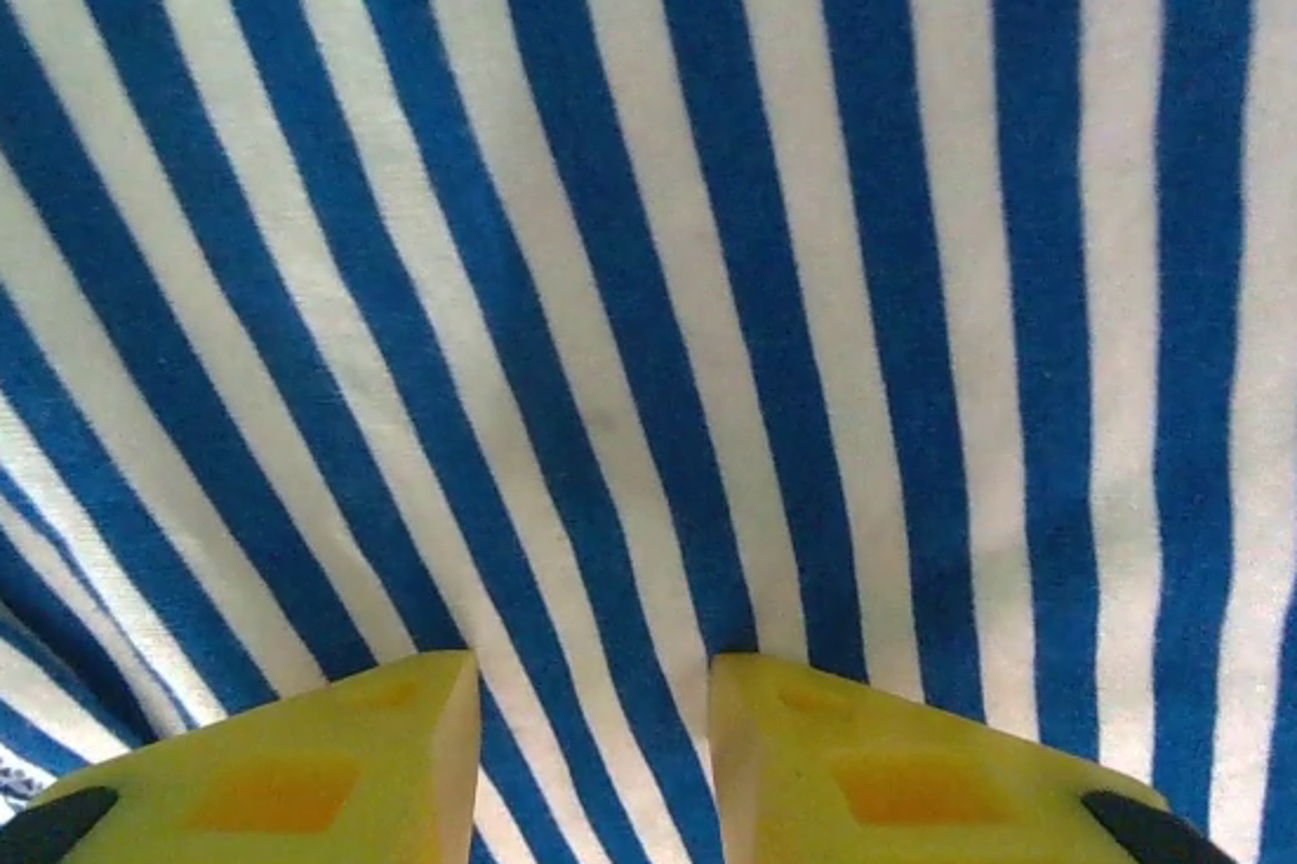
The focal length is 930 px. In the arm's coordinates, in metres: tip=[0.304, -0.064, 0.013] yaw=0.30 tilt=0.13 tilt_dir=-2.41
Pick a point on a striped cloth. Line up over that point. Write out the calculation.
Striped cloth: at (603, 236)
Where the gripper would land: (594, 701)
Gap right in the picture ≈ 0.001 m
Gap up in the picture ≈ 0.051 m
Picture right, in the arm's axes = (cos(yaw), sin(yaw)) = (cos(0.30), sin(0.30)) = (0.955, 0.296)
Picture up, in the arm's axes = (-sin(yaw), cos(yaw)) = (-0.296, 0.955)
Move = gap right · picture right + gap up · picture up = 0.001 · (0.955, 0.296) + 0.051 · (-0.296, 0.955) = (-0.014, 0.049) m
New position = tip + move = (0.304, -0.064) + (-0.014, 0.049) = (0.290, -0.015) m
Length of the move = √((-0.014)² + 0.049²) = 0.051 m
Lined up already (within 0.02 m)? 0.051 ≥ 0.02, so no
